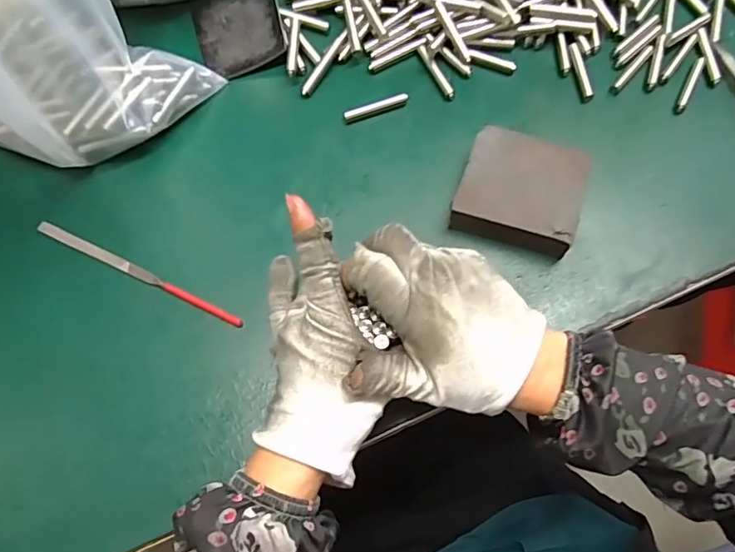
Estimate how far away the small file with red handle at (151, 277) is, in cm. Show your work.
Edge pixels: (38, 224), (243, 323)
Real size ~ 15.1 cm
Size in pixels = sqrt((243 - 38)**2 + (323 - 224)**2) = 228 px
Focal length ~ 510 px
Depth = focal length * real size / size in pixels = 510 * 15.1 / 228 = 33.8 cm
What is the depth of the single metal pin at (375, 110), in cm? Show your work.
Edge pixels: (343, 119), (408, 98)
Real size ~ 5.0 cm
Size in pixels = sqrt((408 - 343)**2 + (119 - 98)**2) = 68 px
Depth = focal length * real size / size in pixels = 510 * 5.0 / 68 = 37.5 cm
